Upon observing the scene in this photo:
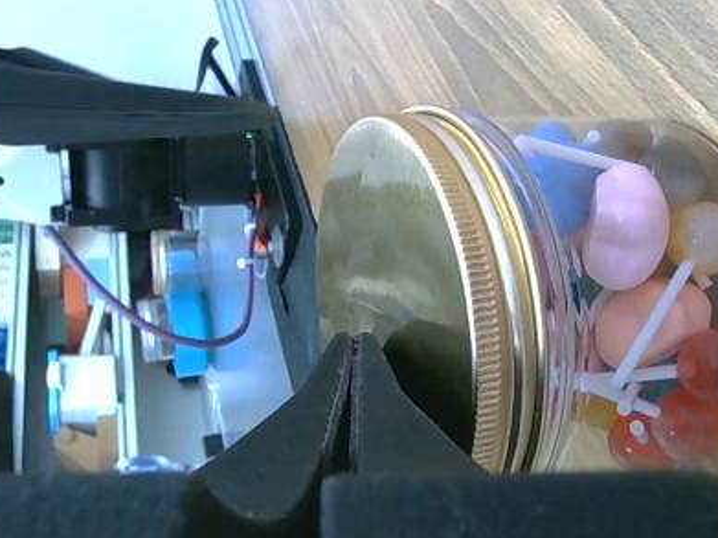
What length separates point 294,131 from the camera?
0.48m

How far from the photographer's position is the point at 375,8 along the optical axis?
324 mm

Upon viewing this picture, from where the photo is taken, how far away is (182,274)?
0.82 m

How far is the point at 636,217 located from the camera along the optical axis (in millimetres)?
119

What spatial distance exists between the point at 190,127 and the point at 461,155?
5.2cm

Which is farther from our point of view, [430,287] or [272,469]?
[430,287]

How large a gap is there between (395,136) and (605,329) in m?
0.05

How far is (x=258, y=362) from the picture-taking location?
26.17 inches

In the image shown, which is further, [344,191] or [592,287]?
[344,191]

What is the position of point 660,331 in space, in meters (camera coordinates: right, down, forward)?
(0.052, 0.011, 0.122)

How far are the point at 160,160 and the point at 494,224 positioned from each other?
1.417ft

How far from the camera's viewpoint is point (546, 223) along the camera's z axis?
0.379ft

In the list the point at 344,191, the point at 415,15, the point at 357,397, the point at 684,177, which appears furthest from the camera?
the point at 415,15

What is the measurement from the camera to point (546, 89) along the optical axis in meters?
0.20

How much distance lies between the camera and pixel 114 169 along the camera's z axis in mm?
484

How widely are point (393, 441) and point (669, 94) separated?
0.11 meters

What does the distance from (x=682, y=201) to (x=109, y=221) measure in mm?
428

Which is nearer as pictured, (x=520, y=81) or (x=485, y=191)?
(x=485, y=191)

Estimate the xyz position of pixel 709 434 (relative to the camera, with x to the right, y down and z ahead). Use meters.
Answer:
(0.065, 0.031, 0.132)

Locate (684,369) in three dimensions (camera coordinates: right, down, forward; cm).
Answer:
(5.7, 1.8, 12.4)

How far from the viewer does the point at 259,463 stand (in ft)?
0.27

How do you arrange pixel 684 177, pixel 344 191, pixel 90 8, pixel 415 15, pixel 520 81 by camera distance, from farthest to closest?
pixel 90 8 > pixel 415 15 > pixel 520 81 > pixel 344 191 > pixel 684 177

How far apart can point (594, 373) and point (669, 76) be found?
77mm
